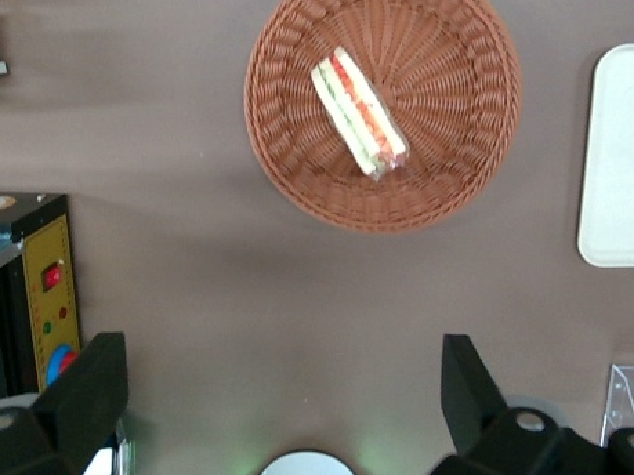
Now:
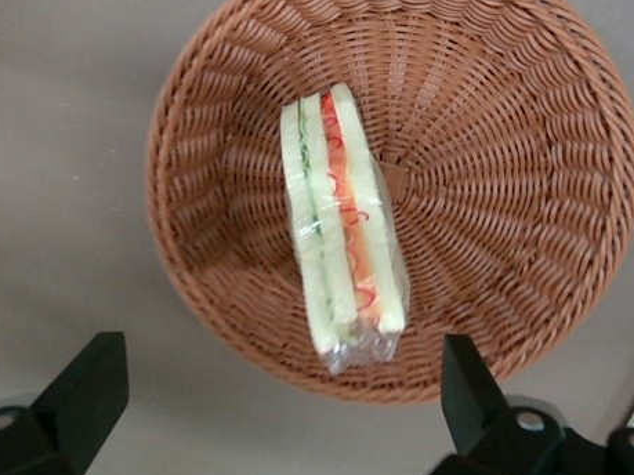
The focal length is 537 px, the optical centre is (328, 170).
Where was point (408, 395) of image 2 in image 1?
[431, 216]
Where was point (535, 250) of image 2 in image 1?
[479, 111]
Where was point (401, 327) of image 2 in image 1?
[404, 150]
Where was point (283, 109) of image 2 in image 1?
[311, 72]
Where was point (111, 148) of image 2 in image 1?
[218, 130]
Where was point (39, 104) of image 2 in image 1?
[172, 117]
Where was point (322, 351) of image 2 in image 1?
[368, 173]
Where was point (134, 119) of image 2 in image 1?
[228, 108]
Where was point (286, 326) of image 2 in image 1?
[349, 201]
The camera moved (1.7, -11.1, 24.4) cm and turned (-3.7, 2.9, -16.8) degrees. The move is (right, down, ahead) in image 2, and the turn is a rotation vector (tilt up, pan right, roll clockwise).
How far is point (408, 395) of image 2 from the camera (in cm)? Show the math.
Same point in image 1: (431, 216)
Lens distortion: small
Corrected for the turn = (431, 216) rotated by (3.7, -2.9, 16.8) degrees = (391, 205)
Parallax in y = 205 − 395 = -190 px
Pixels from centre = 205 − 170 = 35 px
Depth = (focal length × move down − pixels from centre × move ahead) ÷ parallax = (537 × (-11.1) − 35 × 24.4) ÷ (-190) = (-5960.7 − 854) ÷ (-190) = -6814.7 ÷ (-190) = 35.9 cm
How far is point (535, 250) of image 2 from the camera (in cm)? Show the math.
Same point in image 1: (479, 111)
Lens distortion: small
Corrected for the turn = (479, 111) rotated by (3.7, -2.9, 16.8) degrees = (467, 119)
Parallax in y = 119 − 250 = -131 px
Pixels from centre = 119 − 170 = -51 px
Depth = (focal length × move down − pixels from centre × move ahead) ÷ parallax = (537 × (-11.1) − (-51) × 24.4) ÷ (-131) = (-5960.7 − (-1244.4)) ÷ (-131) = -4716.3 ÷ (-131) = 36.0 cm
